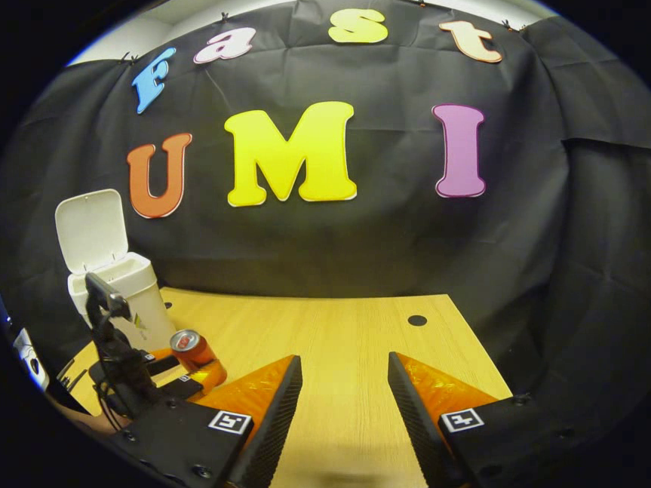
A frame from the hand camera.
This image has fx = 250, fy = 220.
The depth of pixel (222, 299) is 76.7 cm.
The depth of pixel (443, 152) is 54.7 cm.
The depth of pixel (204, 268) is 73.5 cm.
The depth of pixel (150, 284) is 38.6 cm.
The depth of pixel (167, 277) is 77.7 cm.
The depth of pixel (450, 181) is 57.1 cm.
